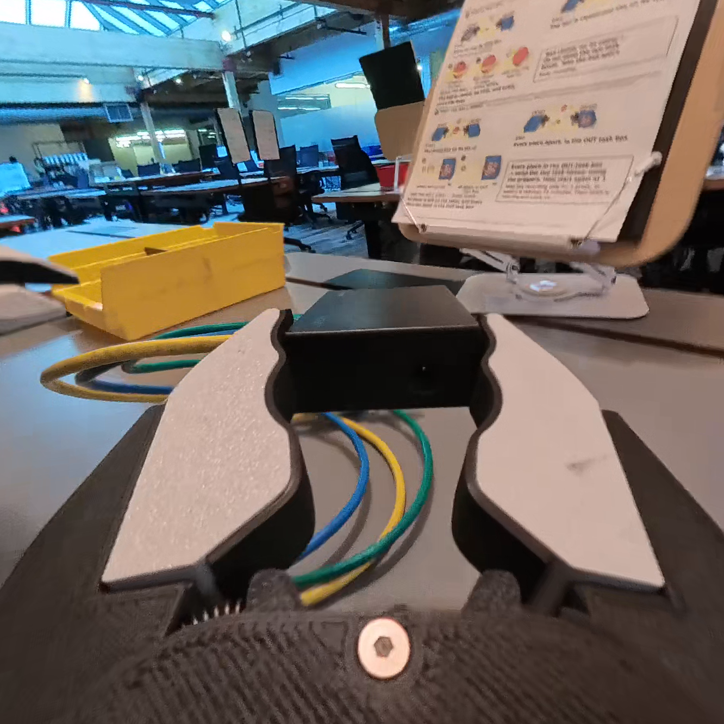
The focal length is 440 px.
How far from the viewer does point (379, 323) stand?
119 millimetres

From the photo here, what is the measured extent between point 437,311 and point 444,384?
23mm

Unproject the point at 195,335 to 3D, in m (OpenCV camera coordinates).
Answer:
(-0.210, -0.037, 0.571)

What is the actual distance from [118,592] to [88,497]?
0.02 m

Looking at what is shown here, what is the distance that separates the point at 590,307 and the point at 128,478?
529 millimetres

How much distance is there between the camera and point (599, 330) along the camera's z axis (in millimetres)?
452

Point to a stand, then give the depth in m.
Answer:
(557, 75), 0.427 m

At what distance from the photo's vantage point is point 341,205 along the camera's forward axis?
2.42 m

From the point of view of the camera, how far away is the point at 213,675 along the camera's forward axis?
0.165 ft

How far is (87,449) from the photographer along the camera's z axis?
1.222ft

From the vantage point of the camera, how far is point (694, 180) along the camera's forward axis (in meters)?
0.34

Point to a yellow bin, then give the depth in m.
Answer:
[179,273], 0.604 m

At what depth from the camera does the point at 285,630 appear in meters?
0.05

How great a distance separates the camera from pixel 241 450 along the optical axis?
8.2 centimetres

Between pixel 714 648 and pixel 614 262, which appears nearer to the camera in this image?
pixel 714 648

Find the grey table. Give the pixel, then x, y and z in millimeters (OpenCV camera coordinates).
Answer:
[653,414], at (218, 38, 316)

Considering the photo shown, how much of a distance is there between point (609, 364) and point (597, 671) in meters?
0.40

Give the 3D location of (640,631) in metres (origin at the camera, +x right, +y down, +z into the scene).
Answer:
(0.035, 0.034, 0.055)

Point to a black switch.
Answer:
(382,357)
